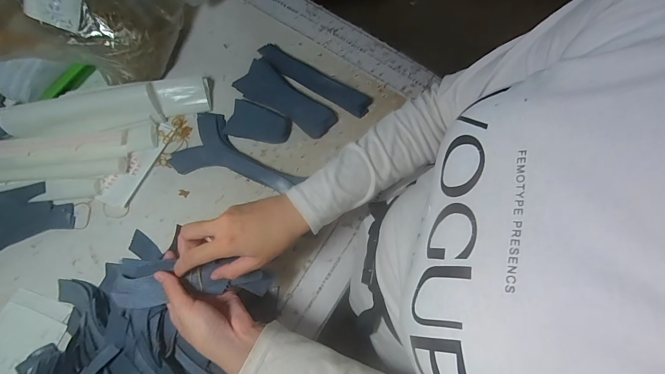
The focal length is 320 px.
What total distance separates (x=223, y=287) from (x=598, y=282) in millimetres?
333

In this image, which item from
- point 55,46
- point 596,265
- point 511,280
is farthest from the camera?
point 55,46

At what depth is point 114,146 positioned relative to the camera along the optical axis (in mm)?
487

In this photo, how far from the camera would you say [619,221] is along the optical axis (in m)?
0.142

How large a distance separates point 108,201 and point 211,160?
0.159 m

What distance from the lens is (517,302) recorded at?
0.541 feet

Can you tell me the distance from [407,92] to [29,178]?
0.594 metres

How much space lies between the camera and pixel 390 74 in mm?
561

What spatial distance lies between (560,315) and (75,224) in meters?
0.591

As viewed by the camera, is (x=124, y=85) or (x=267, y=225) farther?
(x=124, y=85)

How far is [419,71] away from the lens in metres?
0.562

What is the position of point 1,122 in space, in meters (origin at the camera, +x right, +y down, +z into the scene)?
(-0.473, -0.093, 0.463)

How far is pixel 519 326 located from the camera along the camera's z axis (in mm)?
161

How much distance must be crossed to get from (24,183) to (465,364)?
1.985 feet

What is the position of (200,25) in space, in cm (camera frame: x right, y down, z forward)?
(-23.7, -29.1, 58.5)

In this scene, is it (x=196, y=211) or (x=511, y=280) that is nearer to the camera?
(x=511, y=280)

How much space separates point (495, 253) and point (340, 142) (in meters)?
0.372

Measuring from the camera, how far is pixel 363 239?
407 mm

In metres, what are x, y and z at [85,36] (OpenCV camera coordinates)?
(-0.341, -0.208, 0.448)

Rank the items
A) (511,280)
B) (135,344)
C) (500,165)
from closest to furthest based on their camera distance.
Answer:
(511,280) < (500,165) < (135,344)

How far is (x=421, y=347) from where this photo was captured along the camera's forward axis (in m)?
0.201

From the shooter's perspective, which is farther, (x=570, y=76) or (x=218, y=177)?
(x=218, y=177)

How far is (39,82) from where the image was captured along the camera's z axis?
0.482 meters
